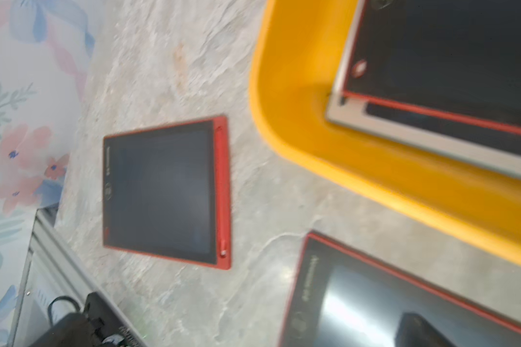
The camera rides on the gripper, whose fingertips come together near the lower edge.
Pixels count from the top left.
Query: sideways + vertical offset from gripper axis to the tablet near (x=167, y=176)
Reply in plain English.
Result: Move the gripper 0.096 meters to the left and 0.111 meters down.
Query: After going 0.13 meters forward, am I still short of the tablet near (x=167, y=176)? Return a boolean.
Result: True
